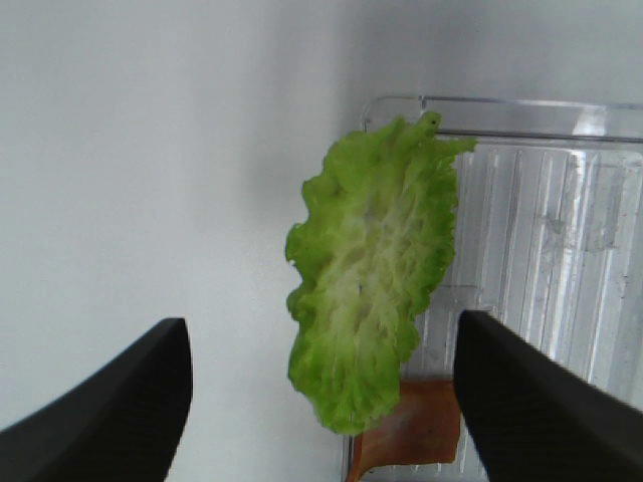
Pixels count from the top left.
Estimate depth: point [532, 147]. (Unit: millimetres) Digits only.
218

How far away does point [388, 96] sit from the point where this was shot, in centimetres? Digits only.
21.4

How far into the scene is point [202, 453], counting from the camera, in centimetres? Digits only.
24.8

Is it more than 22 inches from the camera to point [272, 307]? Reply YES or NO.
NO

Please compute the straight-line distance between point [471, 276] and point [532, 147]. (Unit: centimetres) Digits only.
6.3

